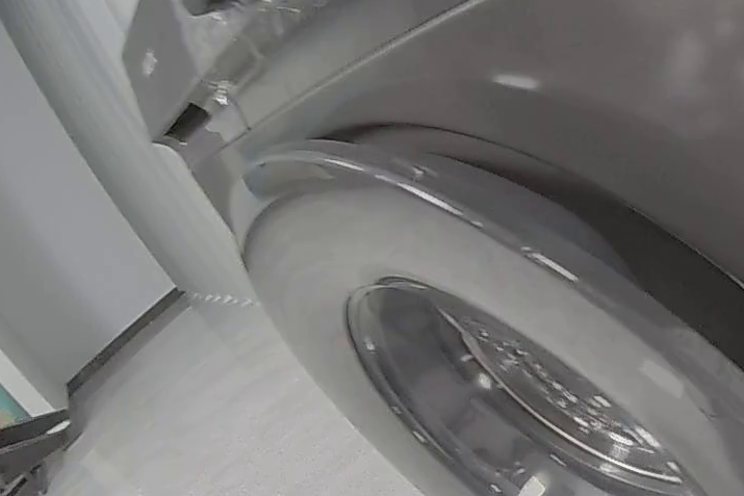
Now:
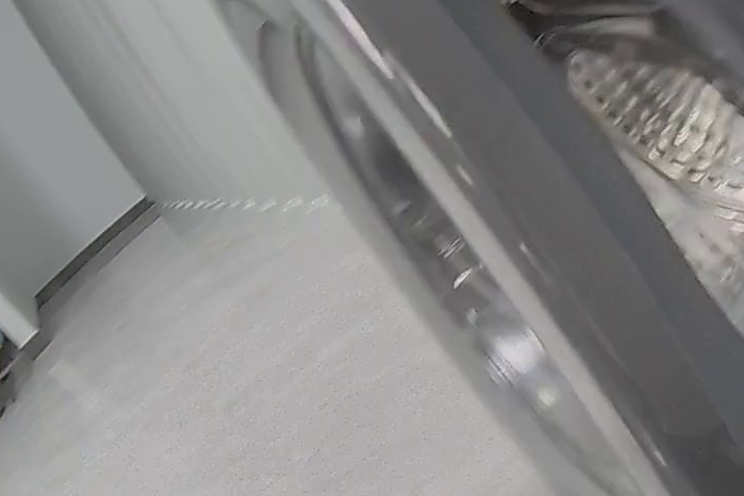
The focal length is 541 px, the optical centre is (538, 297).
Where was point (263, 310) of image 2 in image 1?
[290, 419]
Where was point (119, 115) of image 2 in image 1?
[149, 213]
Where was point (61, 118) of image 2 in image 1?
[93, 211]
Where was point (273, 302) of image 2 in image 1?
[299, 411]
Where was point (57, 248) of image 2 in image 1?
[88, 336]
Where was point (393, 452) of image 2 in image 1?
out of view
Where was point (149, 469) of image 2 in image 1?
out of view
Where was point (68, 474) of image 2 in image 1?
out of view
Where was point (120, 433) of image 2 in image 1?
out of view
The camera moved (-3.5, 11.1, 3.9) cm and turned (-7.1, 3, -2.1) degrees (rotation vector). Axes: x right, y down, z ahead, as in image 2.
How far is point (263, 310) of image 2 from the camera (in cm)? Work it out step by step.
Match in image 1: (290, 419)
Lens distortion: too large to triangulate
Depth by eye ≈ 142.7 cm
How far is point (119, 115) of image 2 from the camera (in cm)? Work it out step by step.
Match in image 1: (149, 213)
Lens distortion: too large to triangulate
Depth by eye ≈ 235.3 cm
